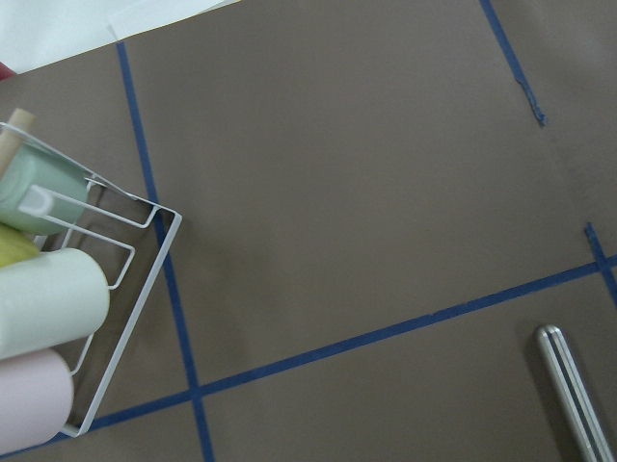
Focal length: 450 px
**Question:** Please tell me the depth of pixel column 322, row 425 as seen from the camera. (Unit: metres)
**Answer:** ~0.412 metres

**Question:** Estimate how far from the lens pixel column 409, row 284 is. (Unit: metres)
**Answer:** ~0.431 metres

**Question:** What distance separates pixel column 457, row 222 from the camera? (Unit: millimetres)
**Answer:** ~439 millimetres

